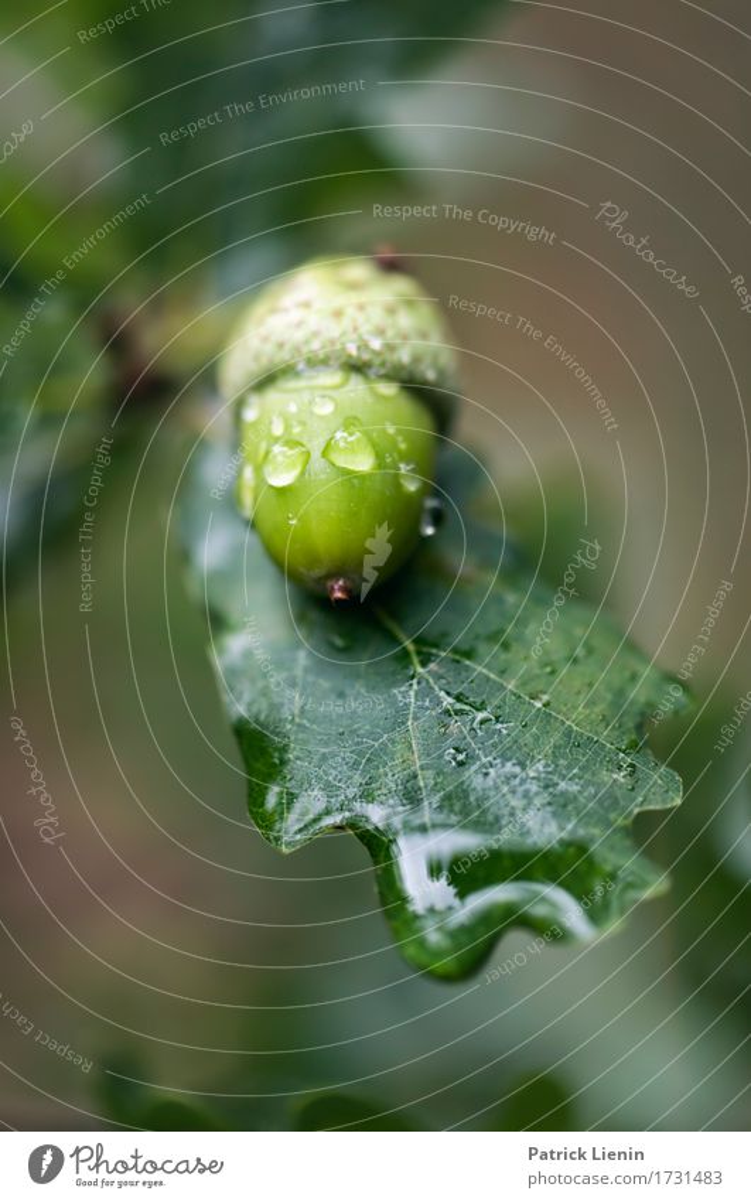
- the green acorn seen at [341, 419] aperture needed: 13 mm
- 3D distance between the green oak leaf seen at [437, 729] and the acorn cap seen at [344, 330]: 27 mm
